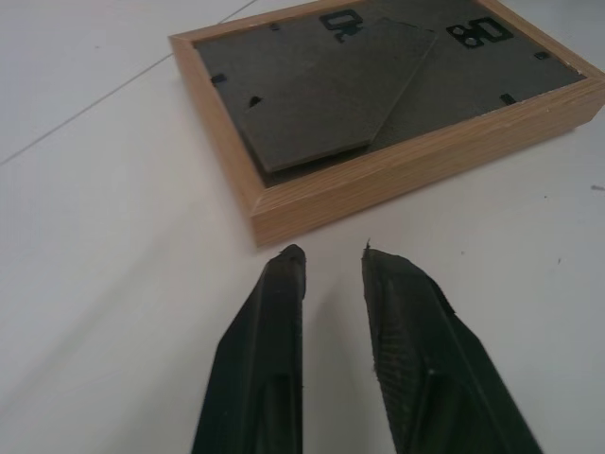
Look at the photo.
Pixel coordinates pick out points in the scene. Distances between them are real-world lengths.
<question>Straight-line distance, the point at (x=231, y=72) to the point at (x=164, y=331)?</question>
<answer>roughly 11.8 cm</answer>
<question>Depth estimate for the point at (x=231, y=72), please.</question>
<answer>roughly 17.2 cm</answer>
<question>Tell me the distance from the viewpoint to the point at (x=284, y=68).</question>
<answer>roughly 17.2 cm</answer>
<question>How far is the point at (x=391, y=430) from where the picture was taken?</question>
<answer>roughly 7.4 cm</answer>
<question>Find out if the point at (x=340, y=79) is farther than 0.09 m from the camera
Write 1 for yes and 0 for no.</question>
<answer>1</answer>
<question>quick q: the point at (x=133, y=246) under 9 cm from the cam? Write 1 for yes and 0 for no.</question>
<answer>0</answer>
